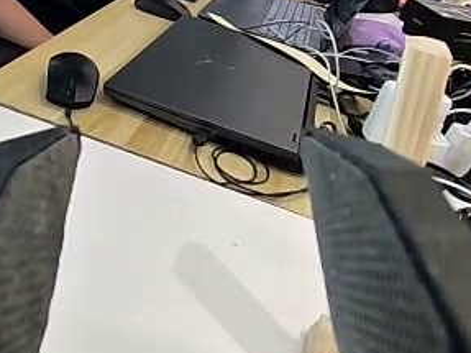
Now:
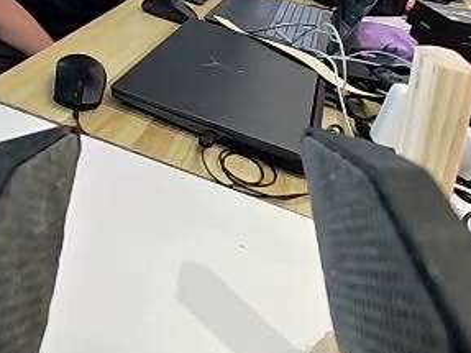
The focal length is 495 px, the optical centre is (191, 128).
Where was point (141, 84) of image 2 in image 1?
[134, 82]
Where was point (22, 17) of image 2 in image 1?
[19, 14]
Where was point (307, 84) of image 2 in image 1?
[300, 81]
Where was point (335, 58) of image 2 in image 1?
[328, 55]
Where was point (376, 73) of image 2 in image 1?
[369, 69]
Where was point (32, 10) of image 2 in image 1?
[30, 7]
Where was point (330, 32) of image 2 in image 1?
[323, 28]
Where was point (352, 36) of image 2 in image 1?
[344, 33]
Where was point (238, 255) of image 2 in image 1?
[232, 253]
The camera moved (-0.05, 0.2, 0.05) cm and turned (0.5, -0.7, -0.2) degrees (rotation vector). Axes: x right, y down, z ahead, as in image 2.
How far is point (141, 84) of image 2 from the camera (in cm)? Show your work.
Same point in image 1: (134, 82)
Lens distortion: small
With the camera's turn undone = (134, 82) rotated by (-0.5, 0.7, 0.2) degrees = (140, 86)
Disparity in y = 86 − 84 = 2 px, too small to triangulate
Depth ≈ 61.1 cm
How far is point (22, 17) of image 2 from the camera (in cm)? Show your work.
Same point in image 1: (19, 14)
Lens distortion: small
With the camera's turn undone = (19, 14) rotated by (-0.5, 0.7, 0.2) degrees = (26, 18)
Disparity in x = 26 − 22 = 4 px, too small to triangulate
Depth ≈ 98.8 cm
